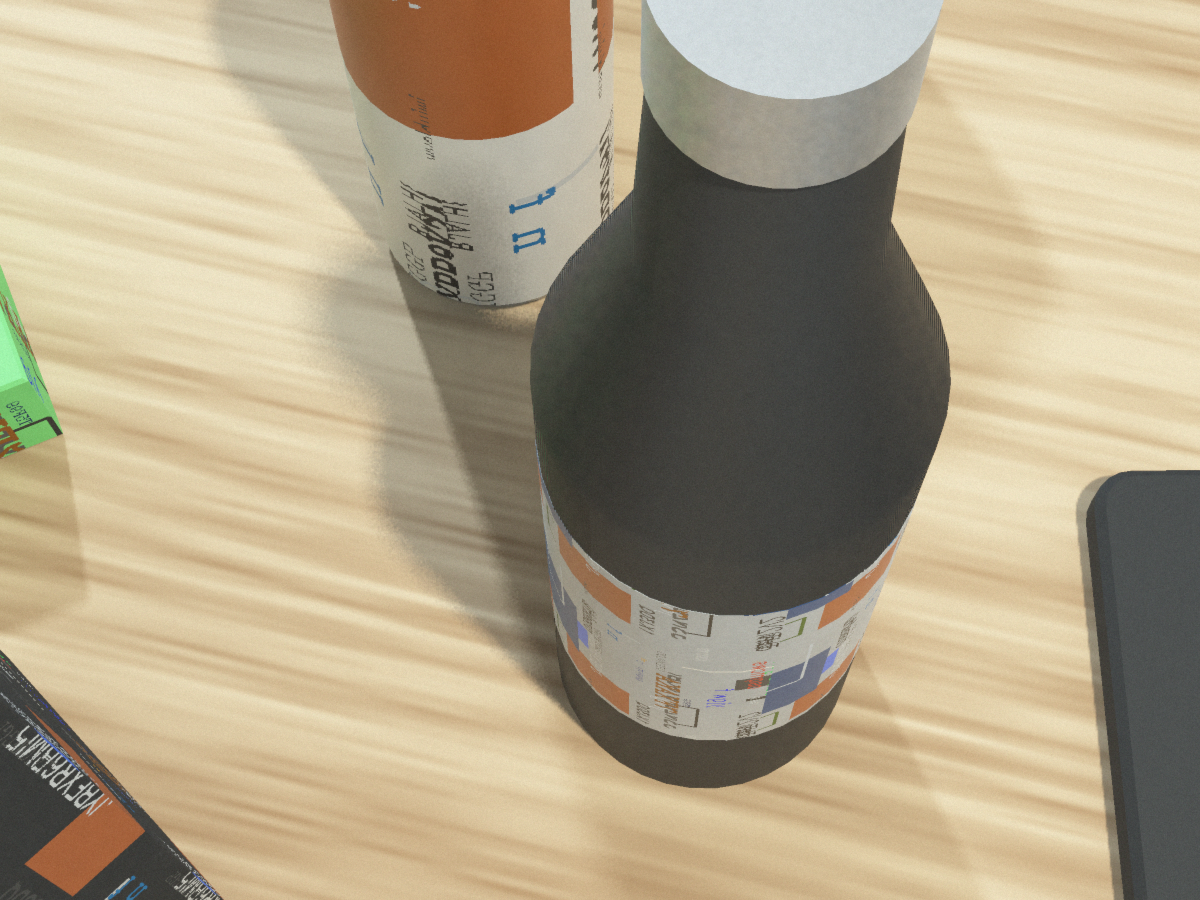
Of the bottle located at (739, 387) and the spot at pixel (412, 134), the shallower in depth is the bottle located at (739, 387).
In camera coordinates, the spot at pixel (624, 182) has a depth of 44.9 cm.
The spot at pixel (36, 710) is more remote from the camera than the spot at pixel (731, 283) by 8.9 cm.
The depth of the spot at pixel (1172, 841) is 37.9 cm.
